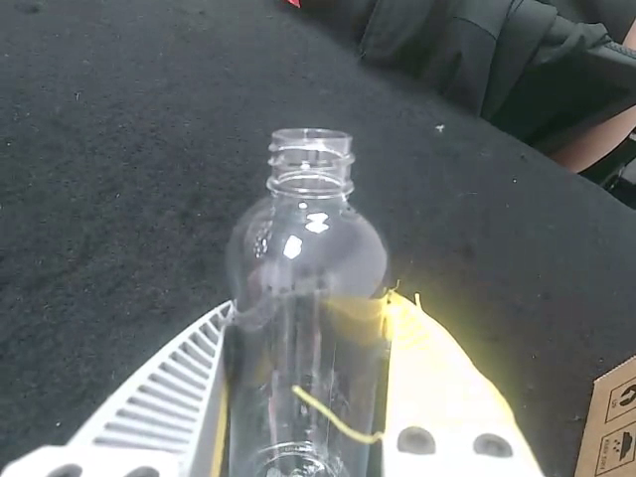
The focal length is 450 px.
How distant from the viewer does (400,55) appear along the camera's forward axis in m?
0.417

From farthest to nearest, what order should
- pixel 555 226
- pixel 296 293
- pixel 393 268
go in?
pixel 555 226 → pixel 393 268 → pixel 296 293

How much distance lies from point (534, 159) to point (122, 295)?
34.1cm

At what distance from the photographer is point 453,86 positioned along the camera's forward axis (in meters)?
0.420

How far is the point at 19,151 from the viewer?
9.78 inches

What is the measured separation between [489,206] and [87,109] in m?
0.275

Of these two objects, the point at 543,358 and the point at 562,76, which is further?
the point at 562,76

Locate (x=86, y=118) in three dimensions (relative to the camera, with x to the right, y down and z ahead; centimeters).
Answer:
(-13.4, -7.0, 27.7)

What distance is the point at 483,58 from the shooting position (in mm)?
402

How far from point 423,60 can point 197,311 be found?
32.8 cm

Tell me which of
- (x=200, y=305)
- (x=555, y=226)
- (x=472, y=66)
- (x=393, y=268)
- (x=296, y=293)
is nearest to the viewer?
(x=296, y=293)

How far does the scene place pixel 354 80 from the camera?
1.291ft

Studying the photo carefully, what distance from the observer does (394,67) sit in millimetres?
427

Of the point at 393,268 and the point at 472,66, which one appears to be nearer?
the point at 393,268

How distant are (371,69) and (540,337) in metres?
0.273

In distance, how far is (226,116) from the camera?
1.027ft

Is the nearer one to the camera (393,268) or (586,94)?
(393,268)

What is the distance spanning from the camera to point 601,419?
0.216 metres

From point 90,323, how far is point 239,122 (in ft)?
0.558

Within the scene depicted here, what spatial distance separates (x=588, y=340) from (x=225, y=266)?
0.214m

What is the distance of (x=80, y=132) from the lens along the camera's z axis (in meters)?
0.269

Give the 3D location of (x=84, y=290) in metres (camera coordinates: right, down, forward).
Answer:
(-0.101, 0.026, 0.206)

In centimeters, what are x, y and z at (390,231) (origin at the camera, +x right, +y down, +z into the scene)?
(5.1, -0.1, 27.9)
